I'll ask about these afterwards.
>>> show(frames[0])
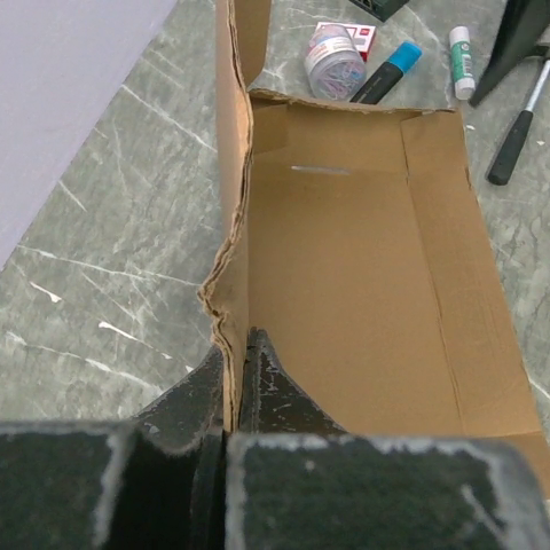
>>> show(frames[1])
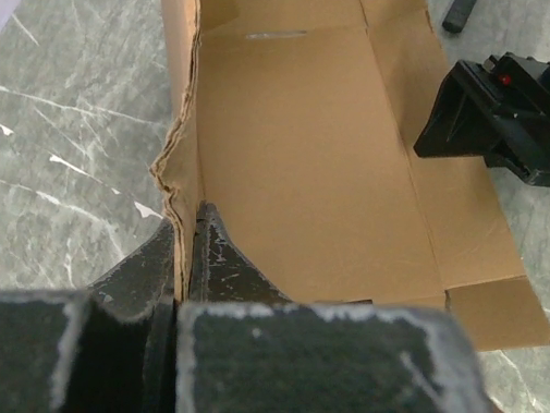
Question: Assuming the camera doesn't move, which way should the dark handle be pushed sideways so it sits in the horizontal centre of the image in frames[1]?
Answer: Left.

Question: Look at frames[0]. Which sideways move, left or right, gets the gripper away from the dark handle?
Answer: Left.

